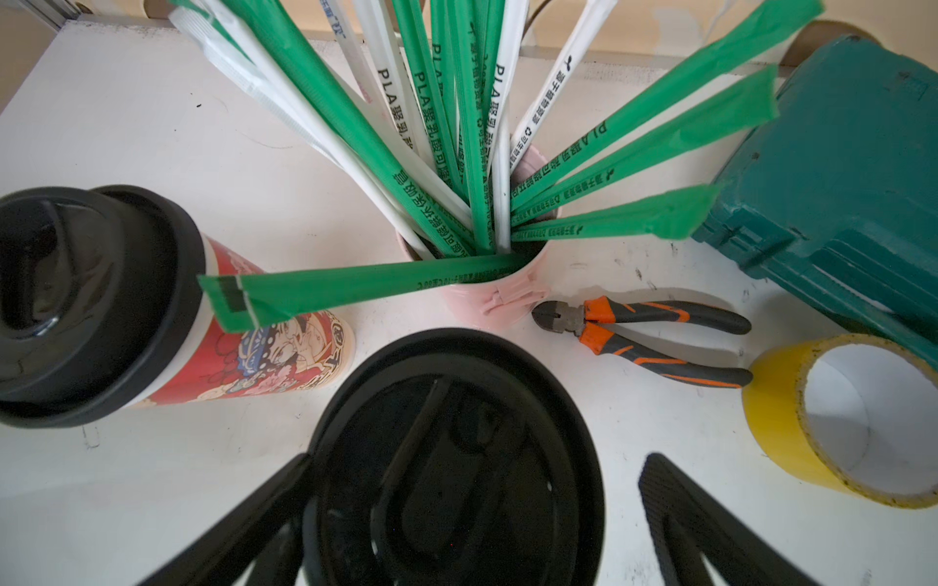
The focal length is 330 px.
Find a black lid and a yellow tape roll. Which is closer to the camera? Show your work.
Black lid: at (102, 255), depth ~ 11.6 cm
Yellow tape roll: at (773, 395), depth ~ 21.7 cm
Depths: 11.6 < 21.7
Answer: black lid
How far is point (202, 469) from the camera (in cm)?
26.7
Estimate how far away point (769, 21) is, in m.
0.093
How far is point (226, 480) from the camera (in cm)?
26.3
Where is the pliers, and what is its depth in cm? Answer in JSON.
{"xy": [562, 318], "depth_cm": 26.2}
